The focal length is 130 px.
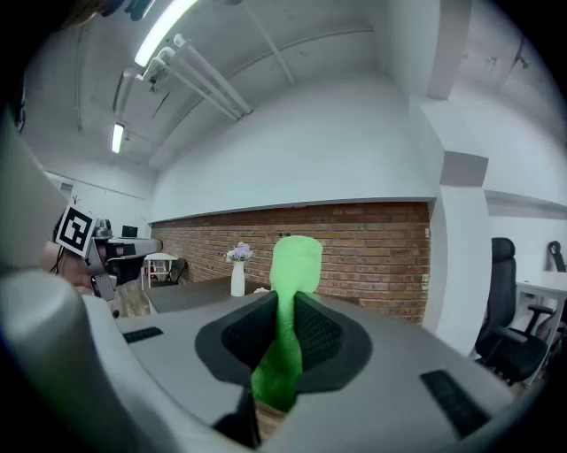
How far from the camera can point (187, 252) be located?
1759 mm

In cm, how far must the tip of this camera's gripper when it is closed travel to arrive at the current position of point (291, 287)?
1.3

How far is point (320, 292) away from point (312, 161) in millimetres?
985

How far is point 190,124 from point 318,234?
3189 mm

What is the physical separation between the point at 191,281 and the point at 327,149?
2273mm

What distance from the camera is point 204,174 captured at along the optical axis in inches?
64.58

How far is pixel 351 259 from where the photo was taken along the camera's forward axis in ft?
2.815

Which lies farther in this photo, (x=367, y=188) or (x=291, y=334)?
(x=367, y=188)

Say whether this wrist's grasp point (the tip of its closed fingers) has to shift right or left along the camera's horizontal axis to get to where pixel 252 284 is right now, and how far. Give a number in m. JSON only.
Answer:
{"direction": "left", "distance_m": 0.276}

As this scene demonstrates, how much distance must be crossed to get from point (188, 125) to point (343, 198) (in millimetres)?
3240

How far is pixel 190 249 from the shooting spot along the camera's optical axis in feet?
5.685

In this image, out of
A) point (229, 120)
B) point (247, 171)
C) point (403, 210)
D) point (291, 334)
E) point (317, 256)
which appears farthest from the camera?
point (229, 120)

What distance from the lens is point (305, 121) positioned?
3.423 ft

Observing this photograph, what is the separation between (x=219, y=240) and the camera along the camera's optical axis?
1.458 m

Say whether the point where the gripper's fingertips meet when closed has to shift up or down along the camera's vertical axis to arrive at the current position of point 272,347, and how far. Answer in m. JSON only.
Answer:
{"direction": "down", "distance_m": 0.057}

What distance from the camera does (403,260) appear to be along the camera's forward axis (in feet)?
2.303

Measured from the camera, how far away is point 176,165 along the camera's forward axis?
2332 mm

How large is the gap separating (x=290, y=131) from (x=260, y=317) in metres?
1.390

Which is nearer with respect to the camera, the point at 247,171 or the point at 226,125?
the point at 247,171

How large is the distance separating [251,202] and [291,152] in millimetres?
551

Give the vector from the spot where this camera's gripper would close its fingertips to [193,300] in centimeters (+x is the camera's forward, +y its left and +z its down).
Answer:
(52.3, 52.5, 38.2)

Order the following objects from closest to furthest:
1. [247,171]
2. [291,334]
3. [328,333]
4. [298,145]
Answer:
1. [328,333]
2. [291,334]
3. [298,145]
4. [247,171]

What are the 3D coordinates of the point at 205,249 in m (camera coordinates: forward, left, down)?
(1.561, 1.031, 0.302)

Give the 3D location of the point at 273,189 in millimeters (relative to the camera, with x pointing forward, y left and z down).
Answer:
(1068, 97, -293)

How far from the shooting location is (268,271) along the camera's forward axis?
1.116 m

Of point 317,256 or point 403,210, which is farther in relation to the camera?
point 403,210

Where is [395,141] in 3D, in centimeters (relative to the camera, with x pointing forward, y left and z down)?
(69.7, -78.6, -60.4)
